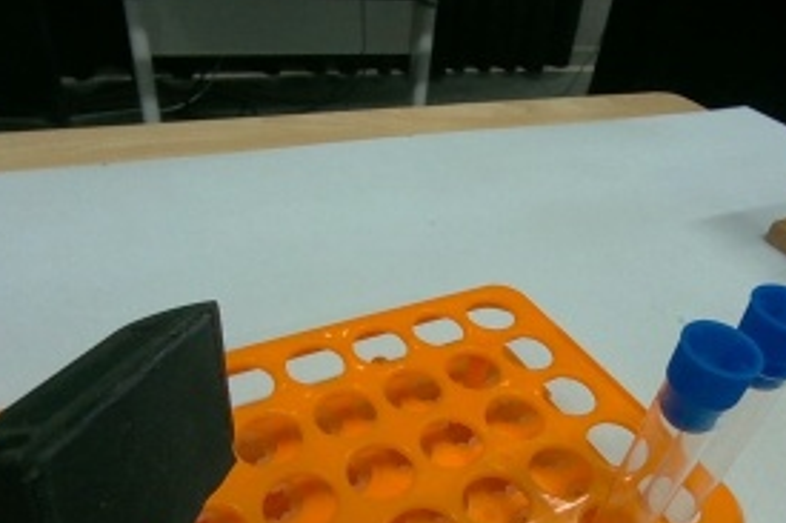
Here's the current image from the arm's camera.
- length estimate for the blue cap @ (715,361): 23 millimeters
